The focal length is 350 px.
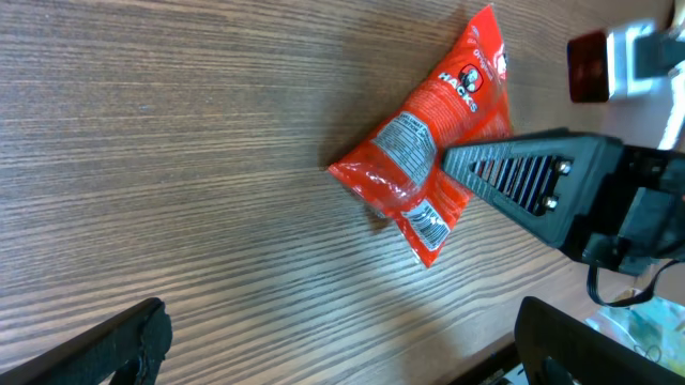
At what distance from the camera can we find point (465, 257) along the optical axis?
1.103ft

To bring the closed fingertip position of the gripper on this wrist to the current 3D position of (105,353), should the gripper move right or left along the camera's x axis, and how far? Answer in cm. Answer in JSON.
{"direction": "left", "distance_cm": 4.8}

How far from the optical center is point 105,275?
169 millimetres

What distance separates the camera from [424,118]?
0.22 meters

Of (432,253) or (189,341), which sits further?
(432,253)

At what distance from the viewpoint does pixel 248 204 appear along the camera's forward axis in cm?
20.0

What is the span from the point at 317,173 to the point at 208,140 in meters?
0.07

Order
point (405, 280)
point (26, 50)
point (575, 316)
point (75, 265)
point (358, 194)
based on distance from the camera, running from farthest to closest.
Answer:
point (575, 316), point (405, 280), point (358, 194), point (75, 265), point (26, 50)

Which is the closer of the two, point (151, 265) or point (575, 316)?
point (151, 265)

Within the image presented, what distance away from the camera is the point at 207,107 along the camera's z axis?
174mm

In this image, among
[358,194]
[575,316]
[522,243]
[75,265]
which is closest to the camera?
[75,265]

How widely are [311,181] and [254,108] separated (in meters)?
0.06

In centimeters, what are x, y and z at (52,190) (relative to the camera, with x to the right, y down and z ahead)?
(-12.6, -0.1, 14.9)

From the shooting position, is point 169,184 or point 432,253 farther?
point 432,253

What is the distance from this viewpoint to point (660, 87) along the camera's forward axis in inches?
7.20

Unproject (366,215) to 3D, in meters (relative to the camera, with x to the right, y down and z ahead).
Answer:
(0.017, 0.016, 0.251)

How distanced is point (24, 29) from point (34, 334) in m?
0.13

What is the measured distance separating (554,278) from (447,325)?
0.717 feet

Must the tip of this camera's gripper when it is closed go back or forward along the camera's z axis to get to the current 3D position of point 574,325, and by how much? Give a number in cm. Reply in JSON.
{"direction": "back", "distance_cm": 2.1}

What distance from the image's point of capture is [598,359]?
0.214 ft

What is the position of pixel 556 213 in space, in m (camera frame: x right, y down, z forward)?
(0.122, 0.012, 0.197)

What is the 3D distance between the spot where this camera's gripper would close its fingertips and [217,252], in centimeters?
12.4

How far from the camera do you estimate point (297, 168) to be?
211 mm

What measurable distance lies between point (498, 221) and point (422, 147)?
18.0cm

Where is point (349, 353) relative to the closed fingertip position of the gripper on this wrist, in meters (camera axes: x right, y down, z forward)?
(0.006, 0.097, 0.188)

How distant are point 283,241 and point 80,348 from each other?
15.4 centimetres

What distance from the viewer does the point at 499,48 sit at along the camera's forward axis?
256 millimetres
